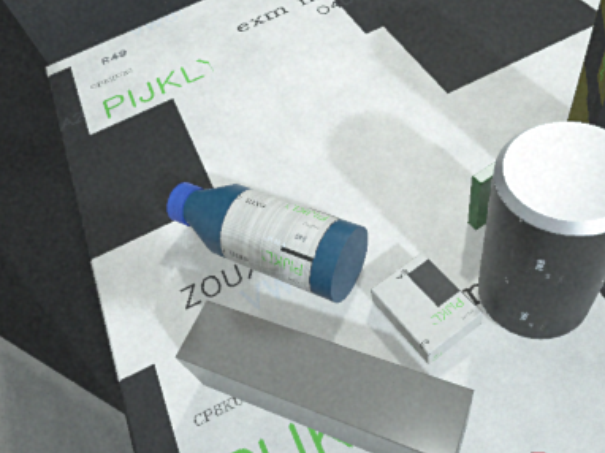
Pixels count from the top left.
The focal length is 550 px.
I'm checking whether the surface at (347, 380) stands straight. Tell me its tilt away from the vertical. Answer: 90 degrees
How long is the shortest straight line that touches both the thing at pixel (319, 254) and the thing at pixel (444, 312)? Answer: 0.6 inches
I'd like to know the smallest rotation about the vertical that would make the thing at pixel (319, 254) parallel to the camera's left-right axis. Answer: 29 degrees
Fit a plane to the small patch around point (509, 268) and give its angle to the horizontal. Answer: 90 degrees
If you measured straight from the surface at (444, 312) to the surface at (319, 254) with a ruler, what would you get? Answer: 3.3 inches
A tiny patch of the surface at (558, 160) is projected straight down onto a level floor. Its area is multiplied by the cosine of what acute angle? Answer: 0 degrees
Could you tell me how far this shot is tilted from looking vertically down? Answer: 36 degrees
